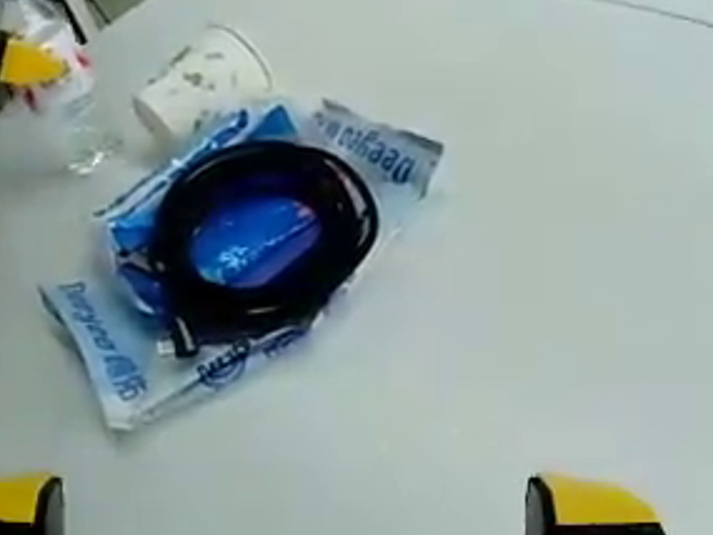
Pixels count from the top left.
> Suppose the right side of the image were blacked out. Would the paper cup be hidden?
no
> Counting the paper cup and the bottle at pixel 63,101, how many lie further right in the image than the bottle at pixel 63,101: none or one?
one
